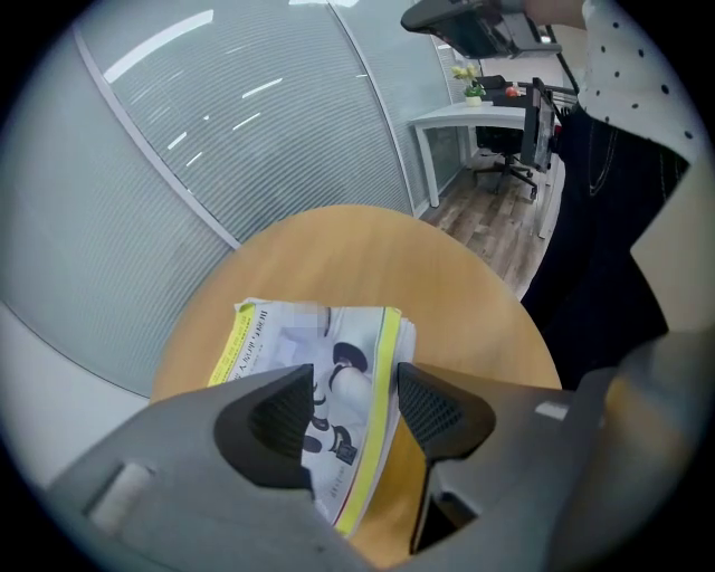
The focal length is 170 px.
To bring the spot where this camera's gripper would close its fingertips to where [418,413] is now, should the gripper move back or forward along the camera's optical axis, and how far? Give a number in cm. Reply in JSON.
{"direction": "back", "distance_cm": 3.7}

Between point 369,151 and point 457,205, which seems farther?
point 457,205

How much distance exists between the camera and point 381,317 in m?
0.15

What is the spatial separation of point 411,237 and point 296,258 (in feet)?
0.67

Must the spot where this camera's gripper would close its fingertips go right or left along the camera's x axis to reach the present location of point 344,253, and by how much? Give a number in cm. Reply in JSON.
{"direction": "left", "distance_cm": 2.8}

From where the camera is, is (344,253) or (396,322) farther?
(344,253)

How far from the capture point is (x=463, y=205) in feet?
4.51

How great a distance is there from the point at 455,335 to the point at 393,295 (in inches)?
2.89

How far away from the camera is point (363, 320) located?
15.2 centimetres

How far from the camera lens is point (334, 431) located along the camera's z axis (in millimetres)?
108

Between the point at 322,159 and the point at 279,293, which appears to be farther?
the point at 322,159

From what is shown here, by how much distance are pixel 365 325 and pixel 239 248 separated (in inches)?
23.58

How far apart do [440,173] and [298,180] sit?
1496 millimetres

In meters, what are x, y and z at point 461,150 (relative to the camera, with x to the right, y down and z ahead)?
(1.321, -1.711, 1.598)

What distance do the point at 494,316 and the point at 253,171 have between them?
0.85 m

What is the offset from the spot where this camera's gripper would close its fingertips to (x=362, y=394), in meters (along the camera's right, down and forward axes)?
(-0.005, 0.030, 0.003)

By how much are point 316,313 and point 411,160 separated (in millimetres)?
1451

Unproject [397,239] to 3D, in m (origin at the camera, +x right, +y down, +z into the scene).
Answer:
(0.054, -0.062, 0.225)

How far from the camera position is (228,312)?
303 millimetres

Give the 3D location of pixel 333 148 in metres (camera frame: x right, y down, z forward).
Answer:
(-0.125, -0.699, 0.717)

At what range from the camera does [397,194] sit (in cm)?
115.4

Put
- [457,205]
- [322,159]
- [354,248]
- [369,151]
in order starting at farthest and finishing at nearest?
[457,205], [369,151], [322,159], [354,248]

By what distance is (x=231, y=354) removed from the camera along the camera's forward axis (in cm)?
21.2

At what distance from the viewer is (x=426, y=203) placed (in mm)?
1474

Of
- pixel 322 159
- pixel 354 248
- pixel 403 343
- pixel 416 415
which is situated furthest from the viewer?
pixel 322 159

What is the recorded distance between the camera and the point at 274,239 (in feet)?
1.34

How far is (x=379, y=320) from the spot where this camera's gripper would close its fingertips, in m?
0.04
